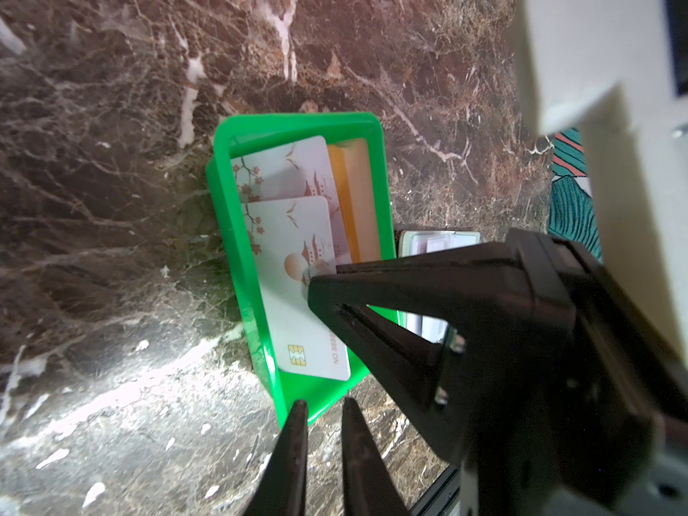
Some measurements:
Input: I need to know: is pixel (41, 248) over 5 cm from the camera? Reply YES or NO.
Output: YES
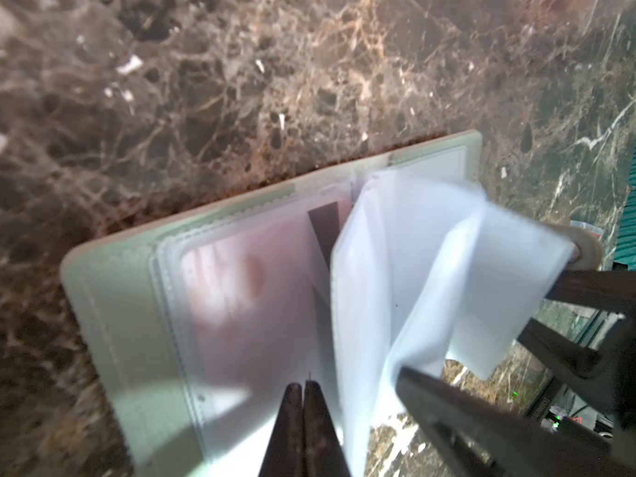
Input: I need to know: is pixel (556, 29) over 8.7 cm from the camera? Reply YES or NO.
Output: YES
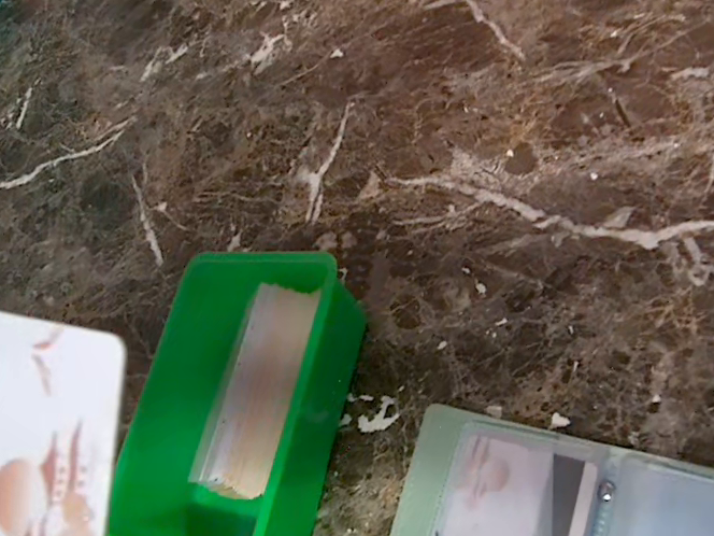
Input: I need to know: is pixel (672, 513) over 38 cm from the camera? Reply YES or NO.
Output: NO
